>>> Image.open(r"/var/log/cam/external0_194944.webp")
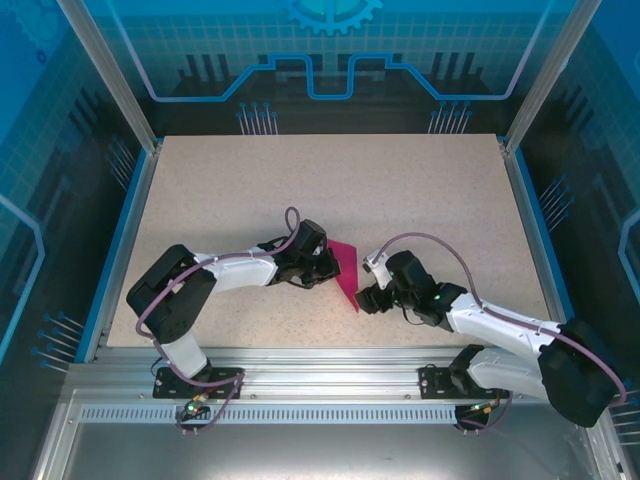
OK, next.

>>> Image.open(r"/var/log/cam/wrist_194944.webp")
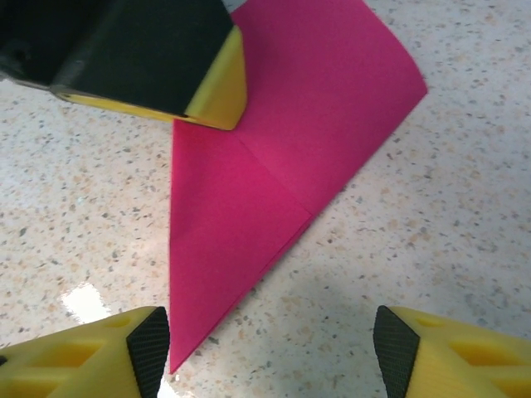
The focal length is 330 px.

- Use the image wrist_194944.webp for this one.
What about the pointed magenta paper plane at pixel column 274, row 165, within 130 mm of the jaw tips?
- Yes.
